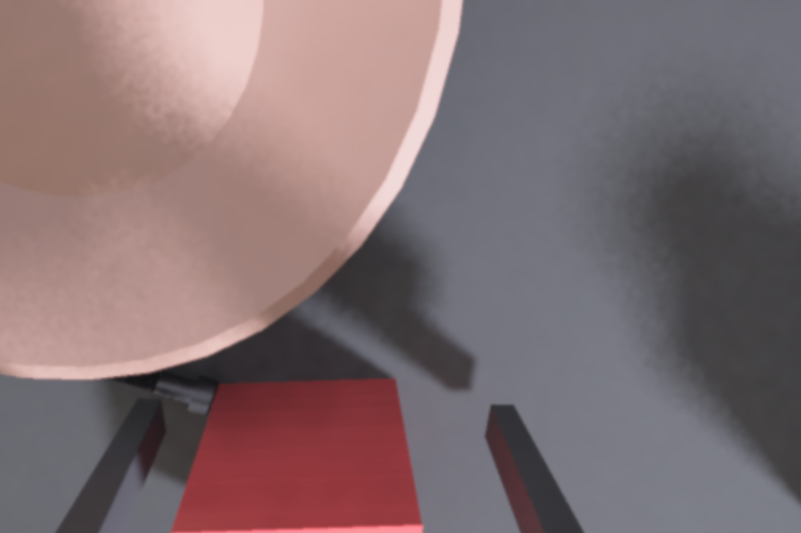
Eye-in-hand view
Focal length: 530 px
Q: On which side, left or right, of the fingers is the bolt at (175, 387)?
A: Left
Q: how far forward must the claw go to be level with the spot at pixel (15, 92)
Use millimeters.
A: 8 millimeters
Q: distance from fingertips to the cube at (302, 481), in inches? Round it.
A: 1 inch
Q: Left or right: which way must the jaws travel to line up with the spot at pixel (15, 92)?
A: Left
